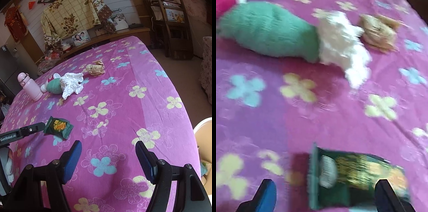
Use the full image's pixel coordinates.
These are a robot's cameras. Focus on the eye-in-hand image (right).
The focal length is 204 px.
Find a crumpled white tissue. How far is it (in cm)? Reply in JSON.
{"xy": [344, 48], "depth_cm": 18.2}
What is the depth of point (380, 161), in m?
0.157
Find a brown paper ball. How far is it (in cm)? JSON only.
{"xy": [377, 31], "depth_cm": 24.2}
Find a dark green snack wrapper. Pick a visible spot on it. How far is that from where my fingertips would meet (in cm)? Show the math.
Where the fingertips would meet: at (323, 184), depth ≈ 13.1 cm
Dark green snack wrapper: at (352, 180), depth ≈ 14.0 cm
Forward = object depth − fingertip depth = 14.0 − 13.1 = 0.9 cm
Right of the fingertips ≈ 2.1 cm
Down from the fingertips ≈ 0.0 cm
Straight-line distance = √(forward² + right² + down²) = √(0.9² + 2.1² + 0.0²) = 2.3 cm
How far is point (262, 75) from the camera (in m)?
0.193
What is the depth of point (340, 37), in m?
0.178
